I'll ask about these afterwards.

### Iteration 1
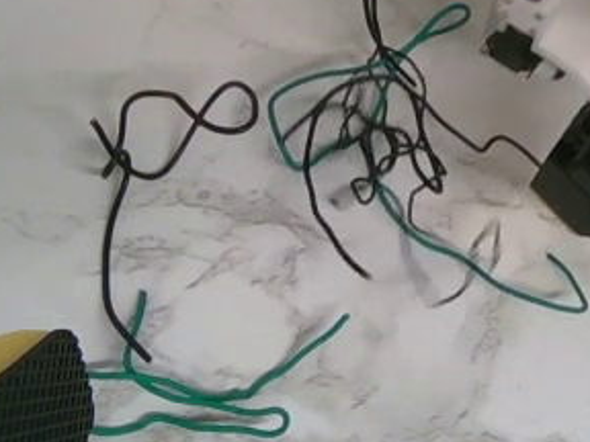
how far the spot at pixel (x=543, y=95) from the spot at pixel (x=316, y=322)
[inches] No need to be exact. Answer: approx 8 inches

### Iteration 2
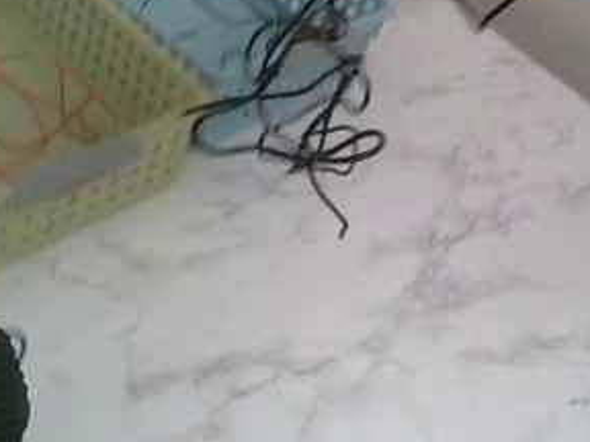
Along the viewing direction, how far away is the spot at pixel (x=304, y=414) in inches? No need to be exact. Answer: 19 inches or so.
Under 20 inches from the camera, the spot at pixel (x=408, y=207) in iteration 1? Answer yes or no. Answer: yes
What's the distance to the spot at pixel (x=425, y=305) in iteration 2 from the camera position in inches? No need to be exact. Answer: Somewhere near 22 inches.

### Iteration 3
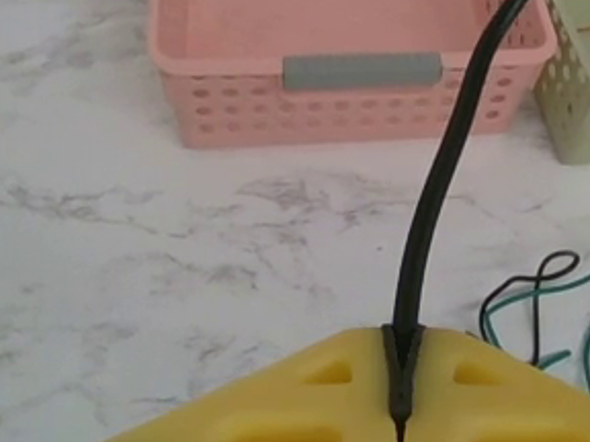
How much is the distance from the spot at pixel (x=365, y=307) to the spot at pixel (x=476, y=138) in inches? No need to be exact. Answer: Best guess: 5 inches.
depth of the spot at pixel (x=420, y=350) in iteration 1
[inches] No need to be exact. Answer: Estimated at 15 inches.
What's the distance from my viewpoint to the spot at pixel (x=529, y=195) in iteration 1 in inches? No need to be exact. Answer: That's 17 inches.
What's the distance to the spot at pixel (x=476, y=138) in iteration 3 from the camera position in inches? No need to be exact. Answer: Maybe 18 inches.
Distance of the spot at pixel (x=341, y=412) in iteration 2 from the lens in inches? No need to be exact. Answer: It's 19 inches away.
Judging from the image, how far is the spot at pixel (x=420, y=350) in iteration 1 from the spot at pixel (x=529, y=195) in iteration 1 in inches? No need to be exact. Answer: Best guess: 5 inches.
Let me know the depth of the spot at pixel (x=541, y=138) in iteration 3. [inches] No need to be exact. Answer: Depth: 18 inches.
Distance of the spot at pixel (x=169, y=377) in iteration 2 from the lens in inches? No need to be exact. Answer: Close to 19 inches.
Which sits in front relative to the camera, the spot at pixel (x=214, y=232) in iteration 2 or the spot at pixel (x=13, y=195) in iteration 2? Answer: The spot at pixel (x=13, y=195) in iteration 2 is in front.
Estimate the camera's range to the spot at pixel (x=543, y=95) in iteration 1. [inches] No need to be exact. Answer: It's 18 inches away.
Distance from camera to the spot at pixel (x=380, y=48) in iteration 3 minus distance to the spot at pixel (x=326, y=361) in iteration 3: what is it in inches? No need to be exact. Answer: Just about 16 inches.
